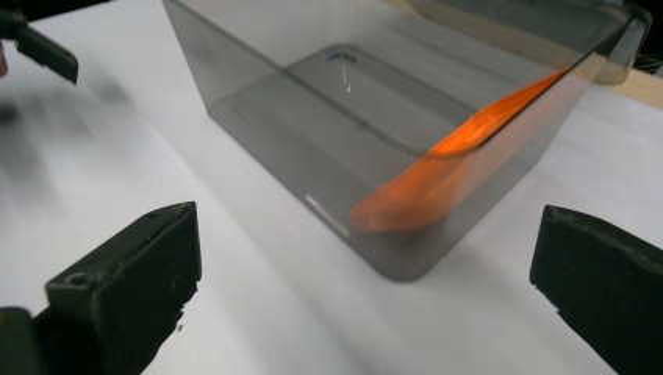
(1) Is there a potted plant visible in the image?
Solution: No, there is no potted plant visible in the image.
(2) What depth would a depth sensor at the camera report for point x=332, y=216 in inches? Answer in JSON.
Solution: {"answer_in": 8.0}
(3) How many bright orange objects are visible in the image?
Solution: There is one bright orange object visible.
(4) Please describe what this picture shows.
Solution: The picture shows a transparent grey plastic bin holding a long orange object on a white surface, with the dark fingers of a gripper in the foreground.
